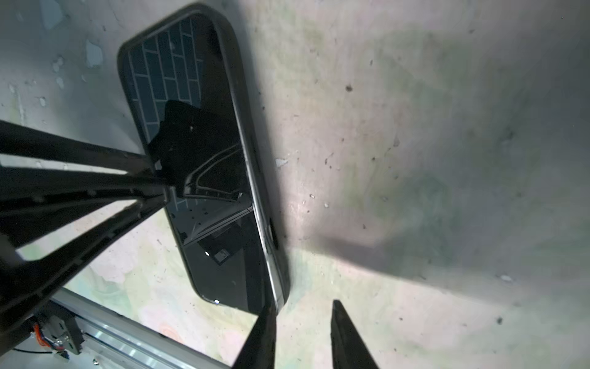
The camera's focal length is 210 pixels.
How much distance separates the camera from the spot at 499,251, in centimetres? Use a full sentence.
The spot at 499,251 has a depth from the camera of 8.9 centimetres.
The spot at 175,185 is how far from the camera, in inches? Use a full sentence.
Relative to the camera, the spot at 175,185 sits at a depth of 4.8 inches.
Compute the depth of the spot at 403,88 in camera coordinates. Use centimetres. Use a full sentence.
From the lens, the spot at 403,88 is about 8.1 centimetres away.
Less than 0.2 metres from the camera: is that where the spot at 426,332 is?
Yes
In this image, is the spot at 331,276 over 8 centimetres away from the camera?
Yes
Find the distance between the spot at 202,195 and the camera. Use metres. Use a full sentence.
In this image, the depth of the spot at 202,195 is roughly 0.118 metres.
